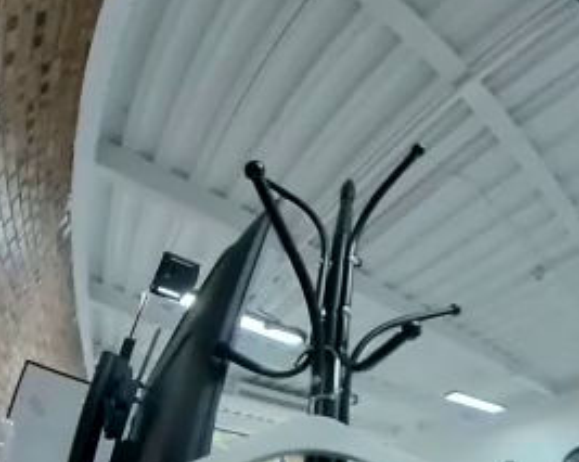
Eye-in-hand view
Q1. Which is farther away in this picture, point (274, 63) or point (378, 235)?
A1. point (378, 235)

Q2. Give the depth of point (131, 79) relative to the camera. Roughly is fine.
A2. 1.7m

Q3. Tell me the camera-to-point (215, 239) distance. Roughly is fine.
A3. 2.4m

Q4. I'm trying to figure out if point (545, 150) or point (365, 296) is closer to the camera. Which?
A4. point (545, 150)

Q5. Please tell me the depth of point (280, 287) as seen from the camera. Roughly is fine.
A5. 2.7m

